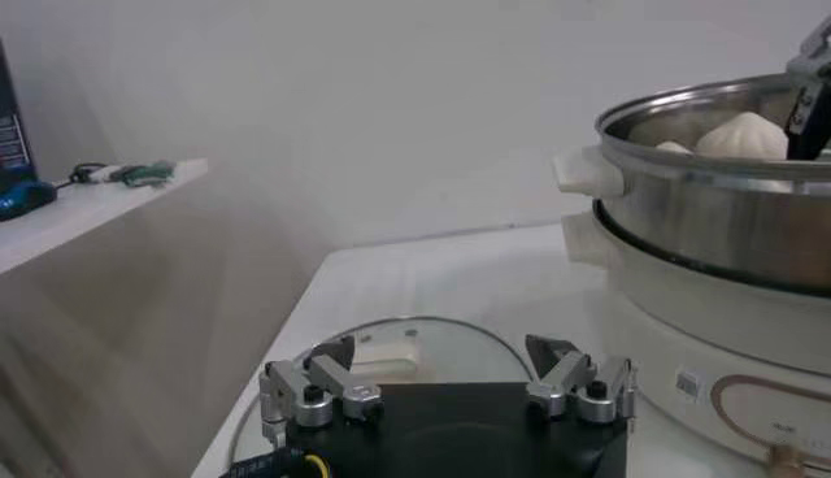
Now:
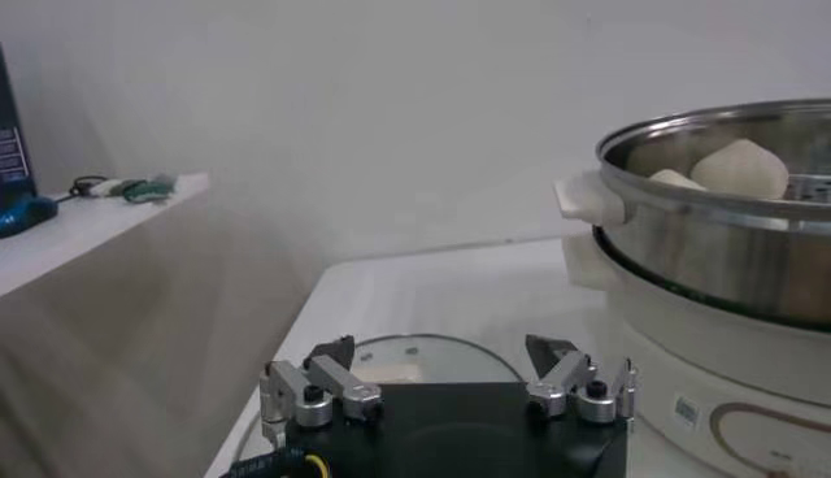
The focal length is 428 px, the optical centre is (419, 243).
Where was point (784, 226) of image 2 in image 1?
[789, 189]
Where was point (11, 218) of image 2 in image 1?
[9, 202]
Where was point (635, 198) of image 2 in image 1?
[635, 168]
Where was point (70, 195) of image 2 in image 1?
[70, 181]
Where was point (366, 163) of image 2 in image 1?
[366, 147]
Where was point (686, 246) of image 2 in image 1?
[686, 214]
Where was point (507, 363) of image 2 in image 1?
[507, 344]
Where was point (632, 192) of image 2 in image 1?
[633, 163]
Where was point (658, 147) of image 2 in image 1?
[661, 122]
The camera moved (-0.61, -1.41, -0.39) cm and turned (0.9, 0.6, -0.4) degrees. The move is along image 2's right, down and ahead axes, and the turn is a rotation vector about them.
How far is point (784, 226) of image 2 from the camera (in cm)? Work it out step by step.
In image 1: (789, 189)
Lens distortion: small
Corrected for the turn = (789, 189) rotated by (-0.9, -0.6, 0.4) degrees = (781, 199)
Parallax in y = 199 − 226 = -27 px
Pixels from centre = 199 − 243 = -44 px
Depth = (focal length × move down − pixels from centre × move ahead) ÷ parallax = (428 × (-1.41) − (-44) × (-0.39)) ÷ (-27) = (-603.48 − 17.16) ÷ (-27) = -620.64 ÷ (-27) = 23.0 cm
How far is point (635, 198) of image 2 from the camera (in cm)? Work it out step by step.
In image 1: (635, 168)
Lens distortion: small
Corrected for the turn = (635, 168) rotated by (-0.9, -0.6, 0.4) degrees = (629, 177)
Parallax in y = 177 − 198 = -21 px
Pixels from centre = 177 − 243 = -66 px
Depth = (focal length × move down − pixels from centre × move ahead) ÷ parallax = (428 × (-1.41) − (-66) × (-0.39)) ÷ (-21) = (-603.48 − 25.74) ÷ (-21) = -629.22 ÷ (-21) = 30.0 cm
